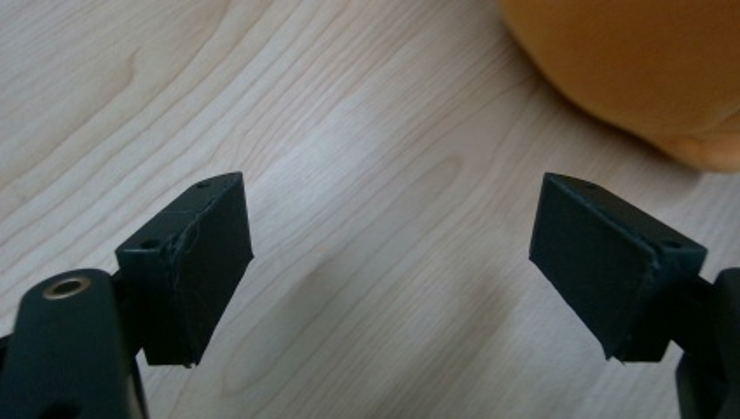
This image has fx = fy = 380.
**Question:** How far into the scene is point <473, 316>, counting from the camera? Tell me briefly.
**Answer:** The z-distance from the camera to point <473, 316> is 11.5 cm.

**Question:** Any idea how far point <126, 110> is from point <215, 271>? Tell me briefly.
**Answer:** Measured in 3D, the distance from point <126, 110> to point <215, 271> is 10.3 cm.

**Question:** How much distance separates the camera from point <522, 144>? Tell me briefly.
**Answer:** From the viewpoint of this photo, point <522, 144> is 13.6 cm away.

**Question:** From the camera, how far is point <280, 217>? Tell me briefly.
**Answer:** The range from the camera to point <280, 217> is 12.9 cm.

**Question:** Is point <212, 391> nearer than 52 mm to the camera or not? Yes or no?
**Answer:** no

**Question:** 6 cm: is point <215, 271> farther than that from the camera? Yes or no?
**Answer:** yes

